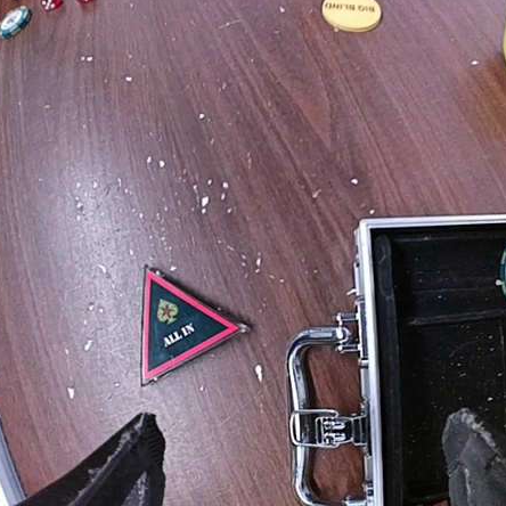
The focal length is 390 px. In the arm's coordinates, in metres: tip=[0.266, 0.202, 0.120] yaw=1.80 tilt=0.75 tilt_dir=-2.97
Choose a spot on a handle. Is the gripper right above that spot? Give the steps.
Handle: at (315, 429)
Spot straight below the gripper: (296, 399)
Gap right in the image: about 0.010 m
Gap up in the image: about -0.016 m
Image right, in the arm's axes = (cos(yaw), sin(yaw)) = (cos(1.80), sin(1.80)) = (-0.227, 0.974)
Image up, in the arm's axes = (-sin(yaw), cos(yaw)) = (-0.974, -0.227)
Move = gap right * image right + gap up * image up = 0.010 * (-0.227, 0.974) + (-0.016) * (-0.974, -0.227) = (0.013, 0.013) m
New position = tip + move = (0.266, 0.202) + (0.013, 0.013) = (0.279, 0.215) m
Length of the move = sqrt(0.013^2 + 0.013^2) = 0.018 m
Lined up (within 0.02 m)? 0.018 < 0.02, so yes
